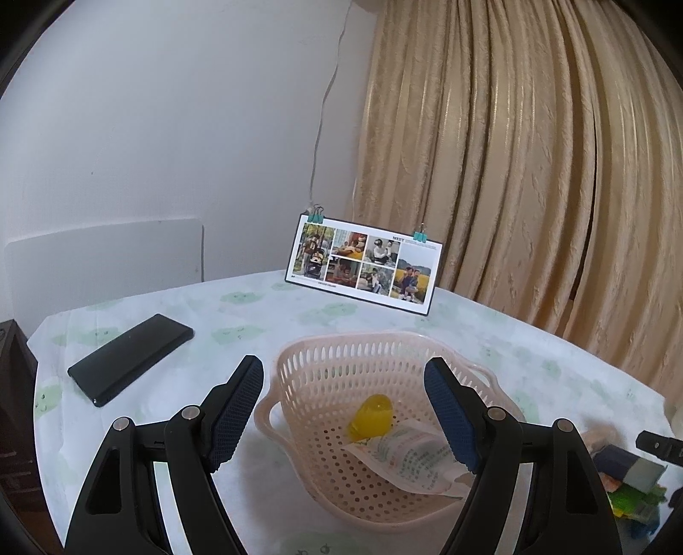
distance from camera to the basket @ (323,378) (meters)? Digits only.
0.215
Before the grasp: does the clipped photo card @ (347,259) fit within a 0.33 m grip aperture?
yes
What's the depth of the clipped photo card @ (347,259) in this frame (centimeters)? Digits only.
50.6
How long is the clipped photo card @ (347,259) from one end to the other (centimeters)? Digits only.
28.9
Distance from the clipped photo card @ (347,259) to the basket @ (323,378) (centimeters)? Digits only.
32.1
